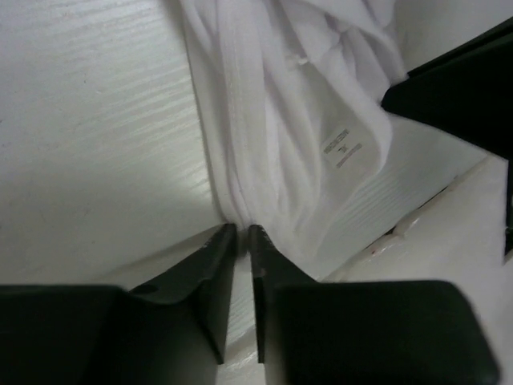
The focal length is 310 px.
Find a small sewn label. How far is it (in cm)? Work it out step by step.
Location: (345, 143)
Endpoints: (327, 160), (357, 131)
Span in the image = √((357 - 327)² + (160 - 131)²) = 42 px
True span ≈ 2.1 cm
Depth = focal length · true span / span in the image = 310 · 2.1 / 42 = 15.5 cm
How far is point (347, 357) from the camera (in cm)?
2.9
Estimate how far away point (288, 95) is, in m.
0.143
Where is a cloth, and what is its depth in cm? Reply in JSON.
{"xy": [292, 75], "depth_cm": 14.4}
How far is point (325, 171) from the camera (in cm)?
17.0
